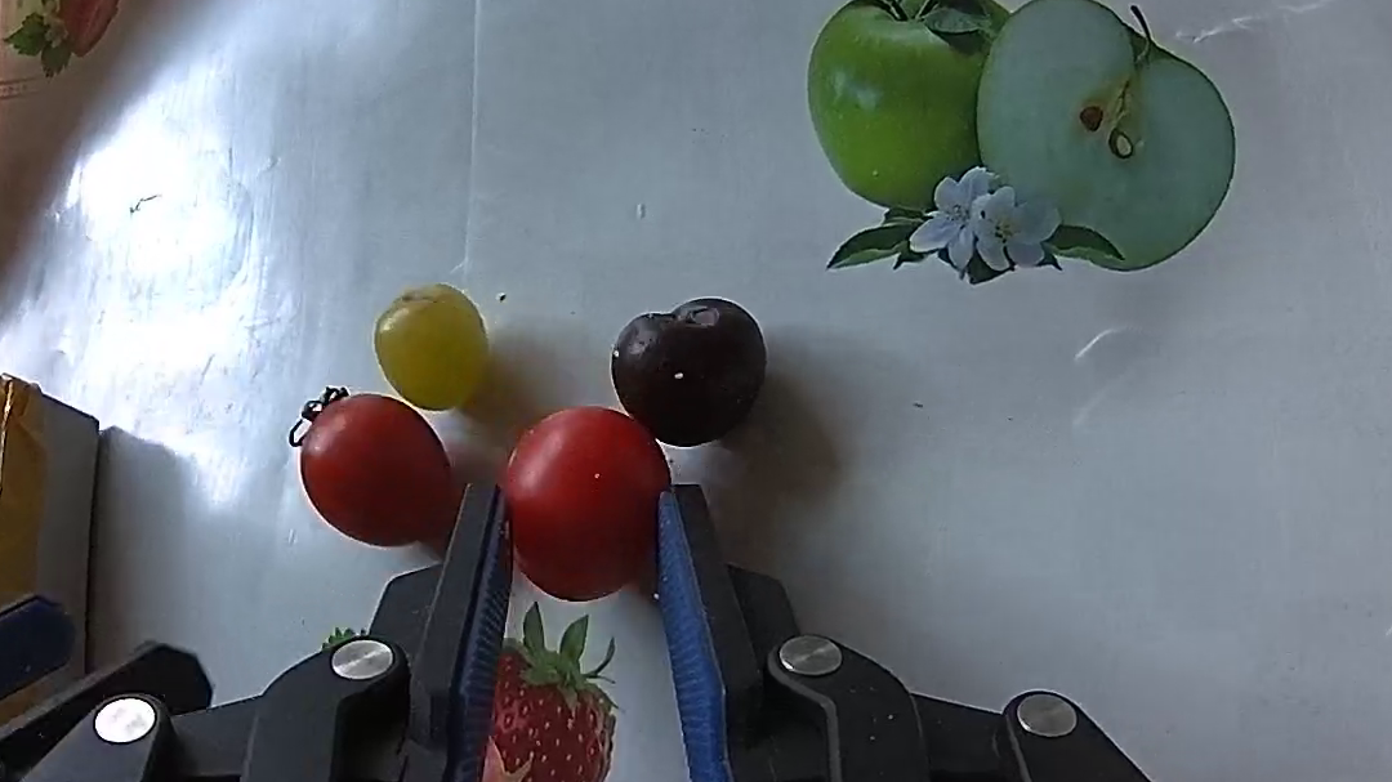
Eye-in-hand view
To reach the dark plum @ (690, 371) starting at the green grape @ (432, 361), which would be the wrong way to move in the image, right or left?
Left.

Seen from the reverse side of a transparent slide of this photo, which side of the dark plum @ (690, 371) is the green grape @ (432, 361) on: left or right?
Right.

